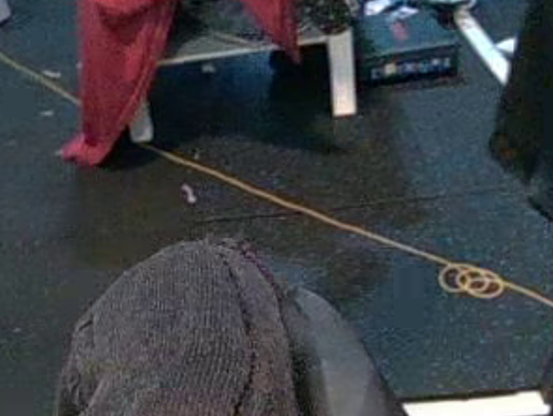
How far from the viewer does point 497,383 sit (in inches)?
41.24

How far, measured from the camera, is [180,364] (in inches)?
2.99

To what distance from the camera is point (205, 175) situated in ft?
4.97

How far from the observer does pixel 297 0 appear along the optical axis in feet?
4.50

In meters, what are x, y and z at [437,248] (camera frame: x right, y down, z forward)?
(0.256, 0.067, 1.272)

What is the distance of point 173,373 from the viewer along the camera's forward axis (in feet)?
0.25

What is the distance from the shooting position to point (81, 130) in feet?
5.22

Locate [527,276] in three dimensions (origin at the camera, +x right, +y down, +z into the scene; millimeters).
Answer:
(375, 105, 1203)

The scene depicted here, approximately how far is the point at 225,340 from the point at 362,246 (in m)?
1.23

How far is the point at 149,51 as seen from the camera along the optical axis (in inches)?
54.60

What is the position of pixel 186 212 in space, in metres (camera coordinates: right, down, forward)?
(-0.171, 0.010, 1.417)

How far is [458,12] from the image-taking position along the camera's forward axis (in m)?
1.97

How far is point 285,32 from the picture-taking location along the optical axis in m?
1.35
